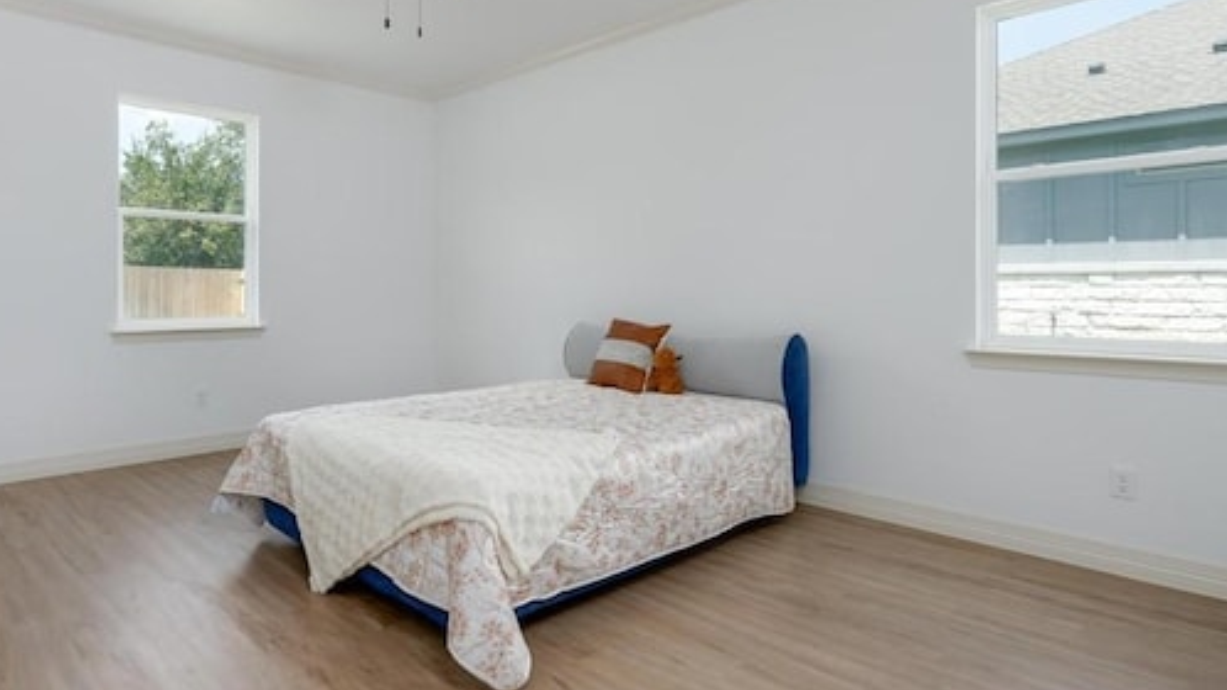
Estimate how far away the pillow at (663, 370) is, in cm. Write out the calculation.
Edge pixels: (665, 344), (665, 394)
Physical size ~ 26.7 cm
Apparent size = 394 - 344 = 50 px
Focal length ~ 720 px
Depth = focal length * physical size / apparent size = 720 * 26.7 / 50 = 384.5 cm
